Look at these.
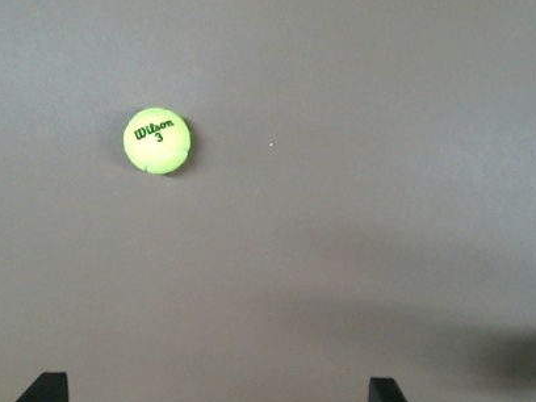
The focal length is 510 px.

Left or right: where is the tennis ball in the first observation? Left
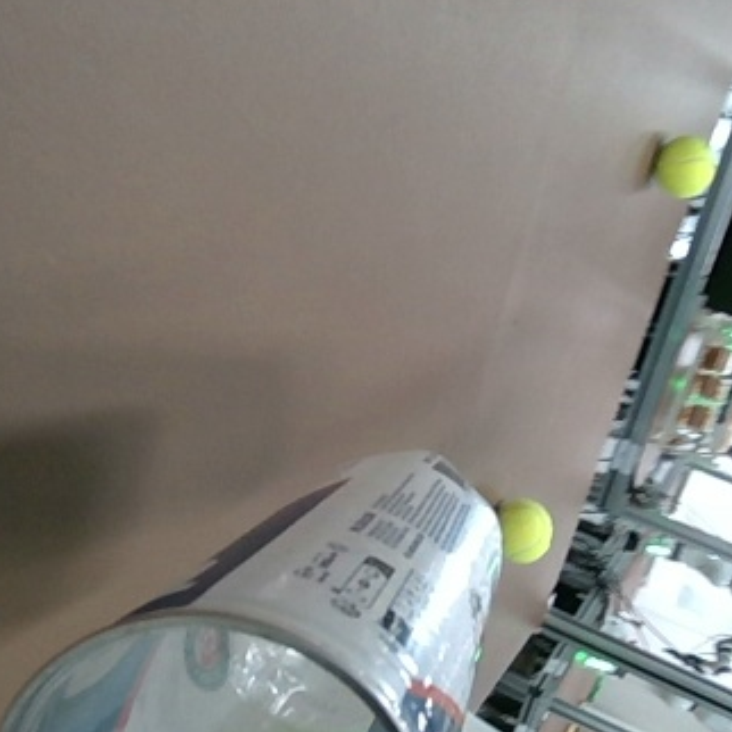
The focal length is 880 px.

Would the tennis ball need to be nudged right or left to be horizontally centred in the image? Left
